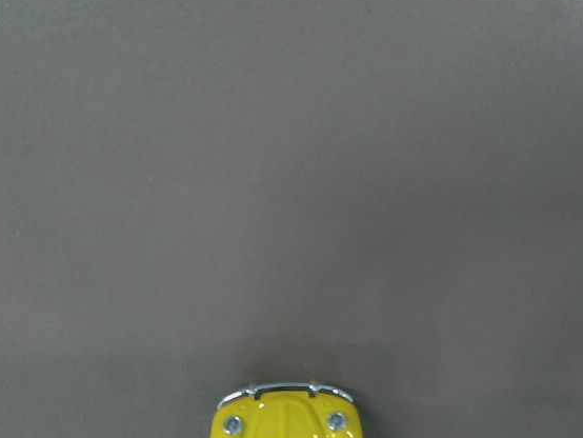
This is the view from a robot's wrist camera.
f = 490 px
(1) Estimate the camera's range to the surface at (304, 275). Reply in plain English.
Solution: Depth: 16.2 centimeters.
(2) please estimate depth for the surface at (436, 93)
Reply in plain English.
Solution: The surface at (436, 93) sits about 15.6 centimeters away.
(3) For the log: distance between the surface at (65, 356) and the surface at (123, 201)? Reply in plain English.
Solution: About 5.7 centimeters, straight-line.
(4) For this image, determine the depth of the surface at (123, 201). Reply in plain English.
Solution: About 15.9 centimeters.
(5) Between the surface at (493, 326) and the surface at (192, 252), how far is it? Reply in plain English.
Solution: My estimate is 10.4 centimeters.
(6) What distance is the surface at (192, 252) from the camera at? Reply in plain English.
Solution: Its depth is about 16.1 centimeters.
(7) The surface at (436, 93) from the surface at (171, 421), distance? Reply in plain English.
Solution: Looks like 14.1 centimeters.
